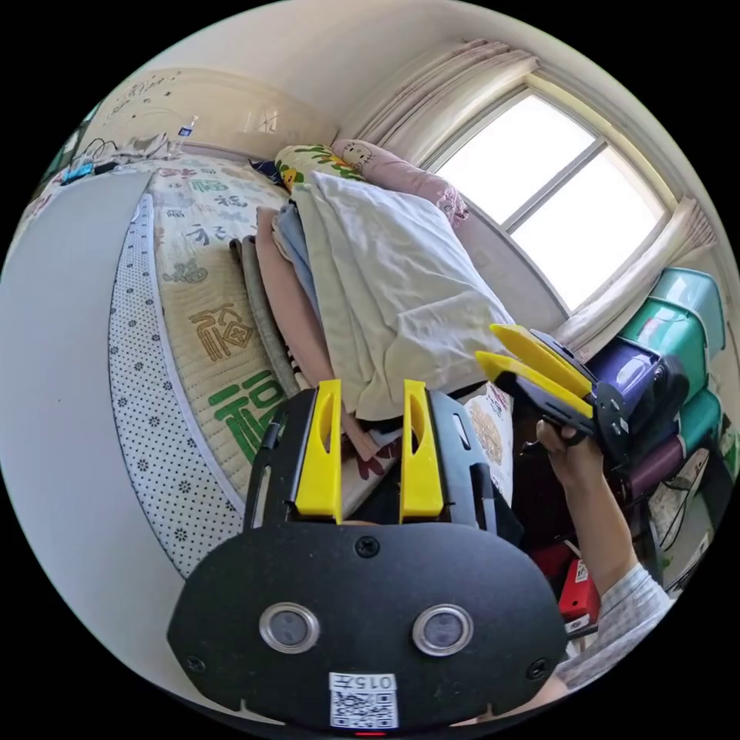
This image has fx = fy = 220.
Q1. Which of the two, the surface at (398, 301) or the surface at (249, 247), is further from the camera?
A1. the surface at (249, 247)

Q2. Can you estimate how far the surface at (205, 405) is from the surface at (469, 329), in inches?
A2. 11.7 inches

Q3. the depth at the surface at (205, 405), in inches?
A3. 6.9 inches

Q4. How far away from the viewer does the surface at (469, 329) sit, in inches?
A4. 9.3 inches

